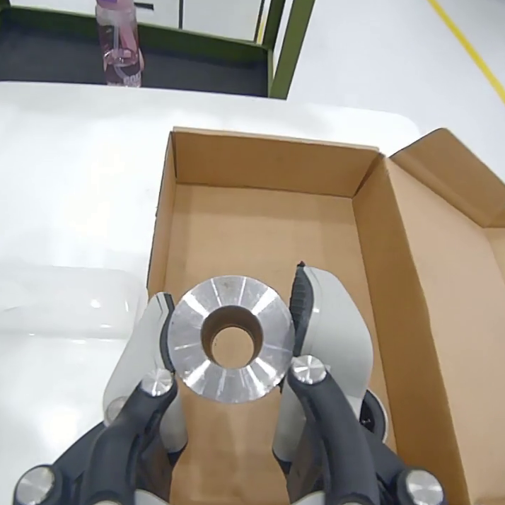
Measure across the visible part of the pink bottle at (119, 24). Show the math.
Real span ≈ 7.7 cm
Endpoints: (97, 28), (137, 22)
Span in pixels = √((137 - 97)² + (28 - 22)²) = 40 px
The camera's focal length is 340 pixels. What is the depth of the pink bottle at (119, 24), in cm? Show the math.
Distance from the camera = focal length · real span / span in pixels = 340 · 7.7 / 40 = 65.5 cm
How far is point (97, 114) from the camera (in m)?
0.415
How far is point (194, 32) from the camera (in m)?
0.787
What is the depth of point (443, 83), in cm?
176.3
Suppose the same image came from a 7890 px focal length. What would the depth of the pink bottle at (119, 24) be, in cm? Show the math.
Distance from the camera = focal length · real span / span in pixels = 7890 · 7.7 / 40 = 1518.8 cm
